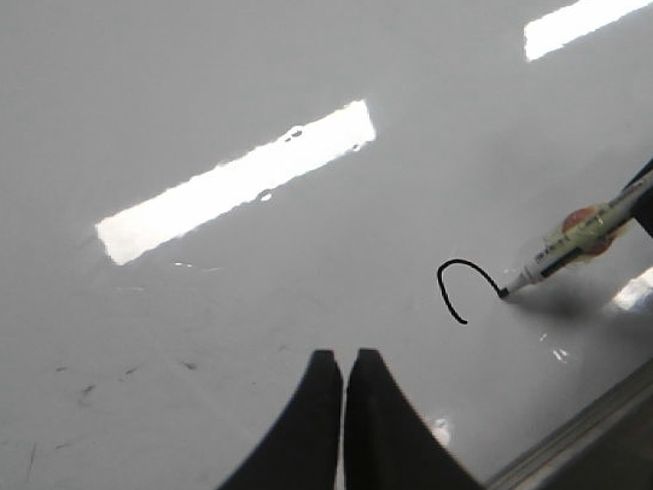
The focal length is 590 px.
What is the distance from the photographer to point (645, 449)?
0.463 meters

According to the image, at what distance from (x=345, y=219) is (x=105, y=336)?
15.4cm

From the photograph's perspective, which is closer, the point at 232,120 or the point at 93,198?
the point at 93,198

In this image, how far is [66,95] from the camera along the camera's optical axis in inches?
14.59

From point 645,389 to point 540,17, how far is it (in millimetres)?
296

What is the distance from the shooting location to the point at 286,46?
41.8 cm

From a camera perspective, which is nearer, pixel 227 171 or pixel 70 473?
pixel 70 473

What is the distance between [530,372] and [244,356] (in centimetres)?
17.1

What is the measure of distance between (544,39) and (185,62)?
0.282 meters

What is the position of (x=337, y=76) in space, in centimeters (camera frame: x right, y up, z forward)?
(0.8, 11.9, 41.8)

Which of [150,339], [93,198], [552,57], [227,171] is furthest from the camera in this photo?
[552,57]

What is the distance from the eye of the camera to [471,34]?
456 millimetres

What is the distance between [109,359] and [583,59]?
40.8 cm

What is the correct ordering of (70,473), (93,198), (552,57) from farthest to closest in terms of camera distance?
(552,57)
(93,198)
(70,473)

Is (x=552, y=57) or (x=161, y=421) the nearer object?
(x=161, y=421)

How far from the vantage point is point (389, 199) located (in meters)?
0.389

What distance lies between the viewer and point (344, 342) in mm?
346

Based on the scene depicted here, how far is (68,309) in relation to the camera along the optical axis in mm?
325

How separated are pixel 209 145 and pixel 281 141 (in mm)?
46

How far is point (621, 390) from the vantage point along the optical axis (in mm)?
364

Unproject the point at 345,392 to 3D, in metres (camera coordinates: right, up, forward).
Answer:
(0.003, -0.026, 0.104)

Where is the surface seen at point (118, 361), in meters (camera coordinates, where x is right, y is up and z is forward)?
(-0.109, -0.061, 0.320)

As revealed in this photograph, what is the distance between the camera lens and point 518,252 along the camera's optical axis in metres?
0.391
